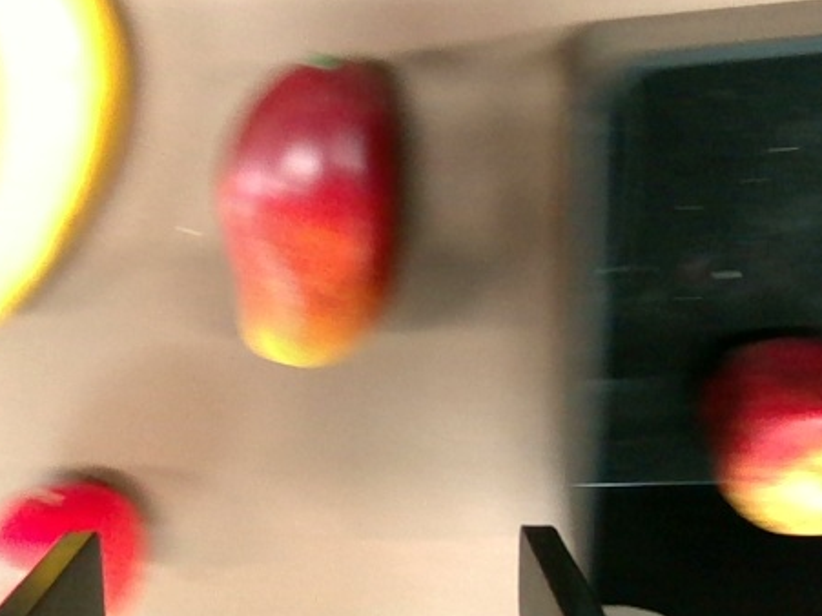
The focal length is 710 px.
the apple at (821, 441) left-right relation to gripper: Right.
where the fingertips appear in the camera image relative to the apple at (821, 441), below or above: Below.
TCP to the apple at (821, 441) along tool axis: 8cm.
